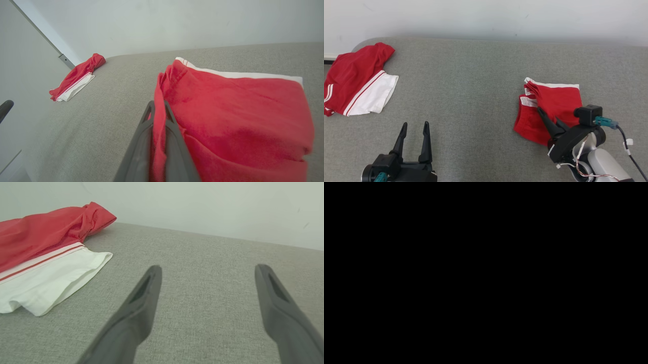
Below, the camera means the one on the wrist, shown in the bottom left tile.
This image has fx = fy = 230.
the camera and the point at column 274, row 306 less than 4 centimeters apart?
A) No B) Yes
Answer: A
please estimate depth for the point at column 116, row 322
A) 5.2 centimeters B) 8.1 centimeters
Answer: B
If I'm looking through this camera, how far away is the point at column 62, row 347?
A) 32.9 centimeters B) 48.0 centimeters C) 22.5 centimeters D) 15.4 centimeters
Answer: C
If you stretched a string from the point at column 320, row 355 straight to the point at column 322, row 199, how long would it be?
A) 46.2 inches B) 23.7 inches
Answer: B
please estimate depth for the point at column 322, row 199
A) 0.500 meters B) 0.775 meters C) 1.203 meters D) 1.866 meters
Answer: A
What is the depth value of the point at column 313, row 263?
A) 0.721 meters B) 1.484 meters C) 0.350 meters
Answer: C
